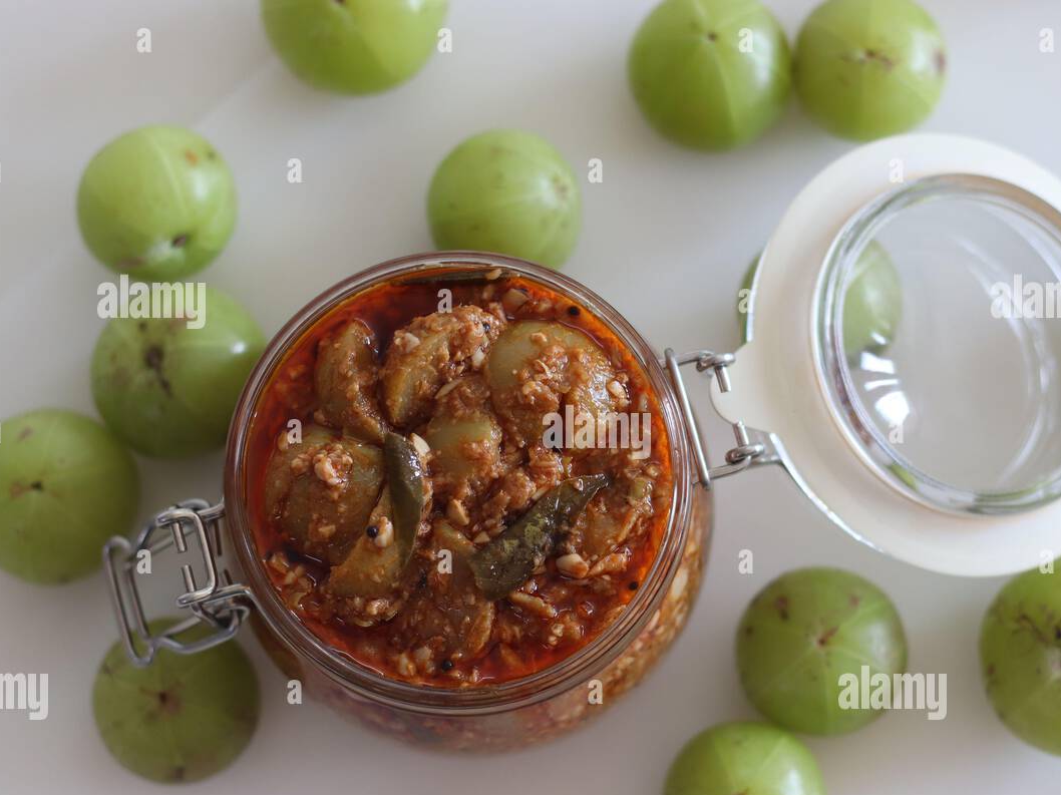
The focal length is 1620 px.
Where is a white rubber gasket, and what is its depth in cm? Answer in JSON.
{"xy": [813, 420], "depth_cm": 33.7}
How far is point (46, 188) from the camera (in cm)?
39.0
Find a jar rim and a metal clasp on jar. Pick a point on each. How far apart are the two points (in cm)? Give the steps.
Jar rim: at (482, 693), depth ≈ 30.5 cm
Metal clasp on jar: at (197, 593), depth ≈ 31.8 cm
Gap across the image ≈ 6.0 cm
Depth gap = 31.8 - 30.5 = 1.3 cm
Total distance = sqrt(gap across the image^2 + depth gap^2) = sqrt(6.0^2 + 1.3^2) = 6.1 cm
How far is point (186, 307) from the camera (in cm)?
35.6
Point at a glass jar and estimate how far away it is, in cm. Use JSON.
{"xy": [800, 400], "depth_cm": 33.9}
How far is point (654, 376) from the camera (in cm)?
32.2
